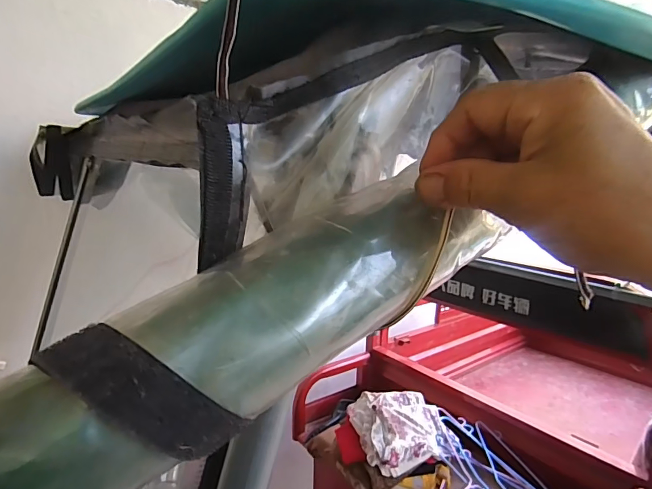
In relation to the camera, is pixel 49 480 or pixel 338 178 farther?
pixel 338 178

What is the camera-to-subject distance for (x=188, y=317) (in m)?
0.17

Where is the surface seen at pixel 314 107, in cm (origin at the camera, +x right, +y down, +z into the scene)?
(-0.6, -6.9, 21.4)

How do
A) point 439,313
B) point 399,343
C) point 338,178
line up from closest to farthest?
point 338,178, point 399,343, point 439,313

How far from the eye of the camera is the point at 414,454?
107.3 cm

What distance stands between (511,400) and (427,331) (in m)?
0.49

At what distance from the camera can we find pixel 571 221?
0.514ft

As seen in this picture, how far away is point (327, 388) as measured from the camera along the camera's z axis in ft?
5.38

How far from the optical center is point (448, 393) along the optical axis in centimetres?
141.0

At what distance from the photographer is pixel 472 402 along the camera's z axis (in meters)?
1.34

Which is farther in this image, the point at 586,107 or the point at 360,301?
the point at 360,301

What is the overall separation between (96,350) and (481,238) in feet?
0.63

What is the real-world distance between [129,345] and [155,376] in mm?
16

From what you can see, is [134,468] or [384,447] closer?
[134,468]

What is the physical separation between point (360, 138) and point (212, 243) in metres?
0.10

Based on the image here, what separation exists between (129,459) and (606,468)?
120.6cm

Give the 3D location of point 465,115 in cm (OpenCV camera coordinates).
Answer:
(6.3, -5.8, 19.0)

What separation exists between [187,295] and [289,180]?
7.8cm

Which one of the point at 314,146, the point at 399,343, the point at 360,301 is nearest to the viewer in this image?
the point at 360,301

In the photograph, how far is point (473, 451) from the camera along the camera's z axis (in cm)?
110.7

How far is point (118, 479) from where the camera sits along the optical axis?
148 mm

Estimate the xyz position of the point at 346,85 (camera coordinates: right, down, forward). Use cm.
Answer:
(1.1, -8.2, 21.8)

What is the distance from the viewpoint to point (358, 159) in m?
0.25
